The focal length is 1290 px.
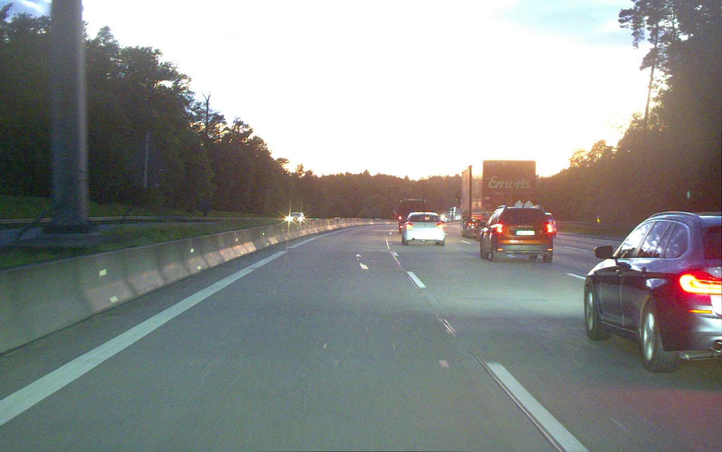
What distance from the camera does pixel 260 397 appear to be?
9.81m

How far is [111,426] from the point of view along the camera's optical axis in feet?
27.8

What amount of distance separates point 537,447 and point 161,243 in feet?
55.3

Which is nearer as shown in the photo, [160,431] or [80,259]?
[160,431]

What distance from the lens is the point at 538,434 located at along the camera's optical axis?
8.30 m

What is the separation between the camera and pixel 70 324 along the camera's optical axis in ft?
50.3

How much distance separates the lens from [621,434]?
27.2 feet

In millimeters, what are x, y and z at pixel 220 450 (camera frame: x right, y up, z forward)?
(-813, -1339, 7600)

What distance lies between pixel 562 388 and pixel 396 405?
171cm

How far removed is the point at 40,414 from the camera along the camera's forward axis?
888 centimetres

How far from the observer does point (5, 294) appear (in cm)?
1336

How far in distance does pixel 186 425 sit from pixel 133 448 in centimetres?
96

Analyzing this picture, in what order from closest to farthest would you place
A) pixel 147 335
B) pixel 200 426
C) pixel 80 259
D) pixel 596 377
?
1. pixel 200 426
2. pixel 596 377
3. pixel 147 335
4. pixel 80 259

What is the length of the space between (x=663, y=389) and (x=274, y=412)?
331 cm

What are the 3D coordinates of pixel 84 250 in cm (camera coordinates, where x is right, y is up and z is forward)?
(-395, -42, 1858)

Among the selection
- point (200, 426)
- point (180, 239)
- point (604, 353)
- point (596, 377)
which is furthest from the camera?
point (180, 239)

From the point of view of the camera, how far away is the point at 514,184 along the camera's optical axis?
60453mm

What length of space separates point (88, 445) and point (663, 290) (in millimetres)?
5962

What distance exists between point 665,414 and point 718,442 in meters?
1.18

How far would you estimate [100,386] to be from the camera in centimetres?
1024

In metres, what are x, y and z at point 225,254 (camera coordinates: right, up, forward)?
(-3.42, -0.83, 32.94)

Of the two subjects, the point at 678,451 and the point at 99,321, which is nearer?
the point at 678,451

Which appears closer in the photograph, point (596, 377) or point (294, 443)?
point (294, 443)
